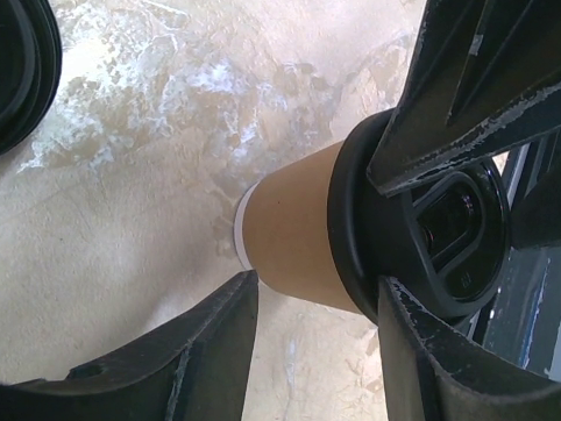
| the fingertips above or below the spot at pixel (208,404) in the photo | Above. |
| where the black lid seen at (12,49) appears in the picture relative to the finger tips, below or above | Above. |
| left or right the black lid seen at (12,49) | Left. |
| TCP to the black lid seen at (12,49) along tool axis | 0.054 meters. |
